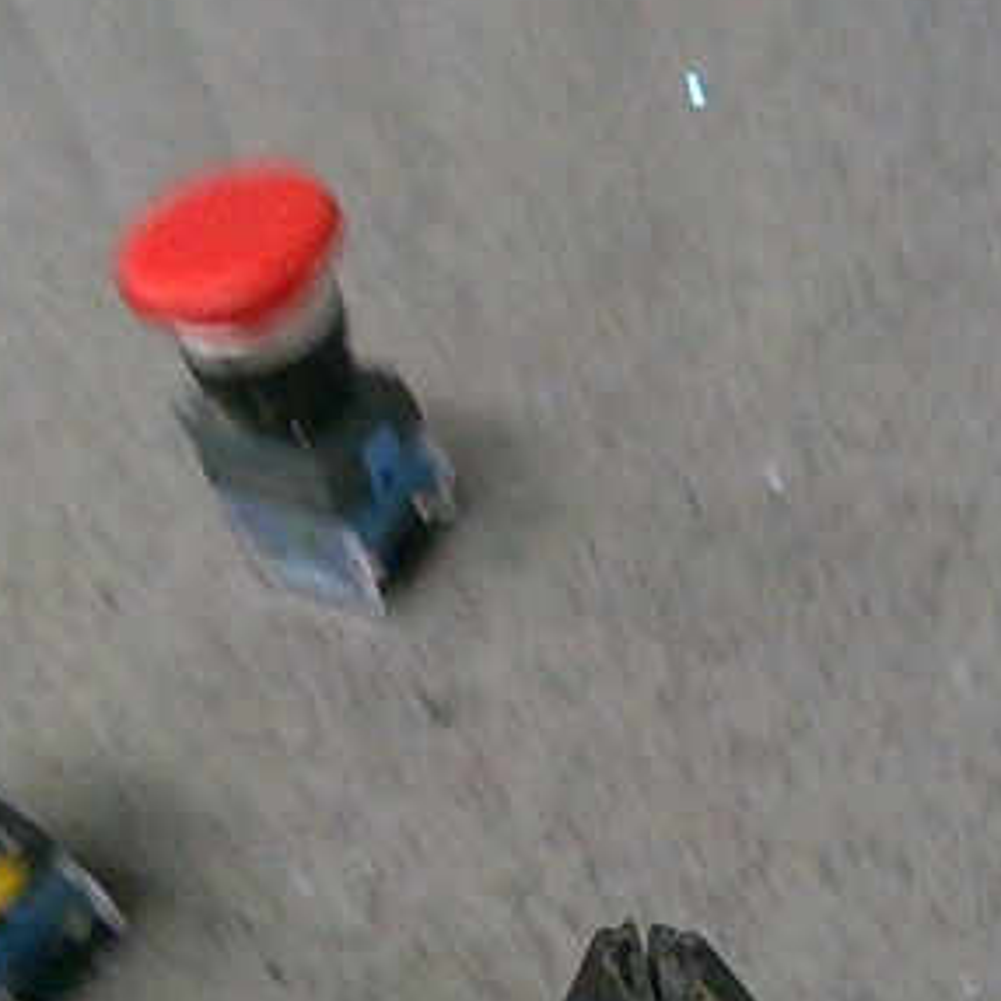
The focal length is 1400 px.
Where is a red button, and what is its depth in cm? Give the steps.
Position in the image: (239, 243)
Edges: (124, 246), (334, 246)
Size in pixels = 334 - 124 = 210 px
Real size ≈ 3.7 cm
Depth = focal length · real size / size in pixels = 1400 · 3.7 / 210 = 24.7 cm
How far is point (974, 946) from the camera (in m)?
0.21
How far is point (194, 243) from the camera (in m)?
0.23
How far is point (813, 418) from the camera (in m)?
0.29
